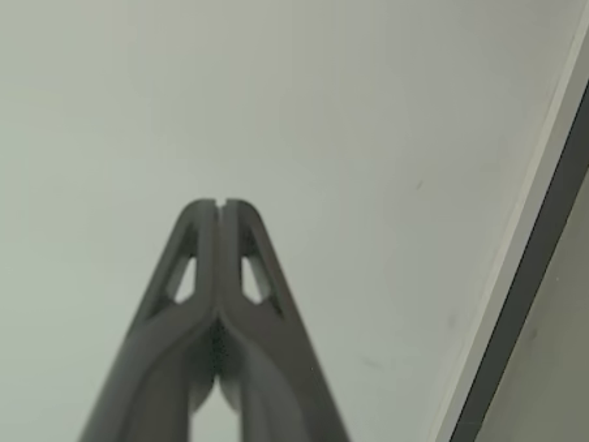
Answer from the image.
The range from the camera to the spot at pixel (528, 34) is 68 cm.
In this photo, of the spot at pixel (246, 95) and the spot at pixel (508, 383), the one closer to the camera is the spot at pixel (246, 95).
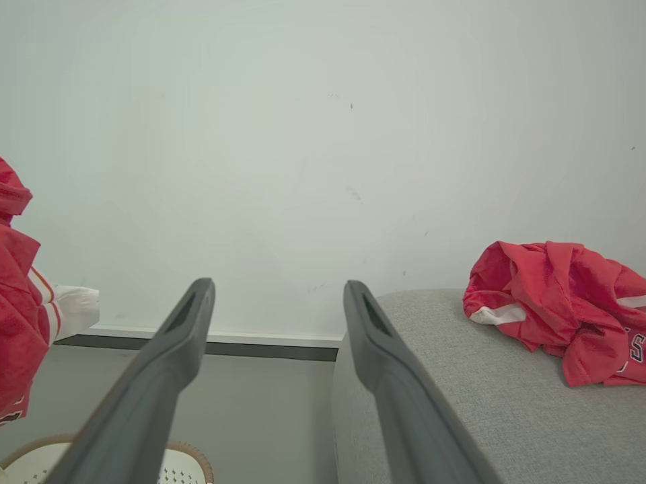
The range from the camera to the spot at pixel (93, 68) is 59 cm.
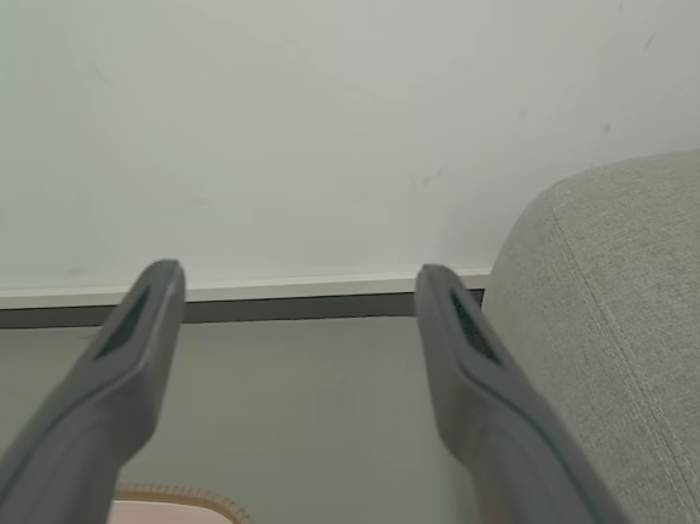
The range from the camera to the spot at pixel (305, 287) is 80 cm.
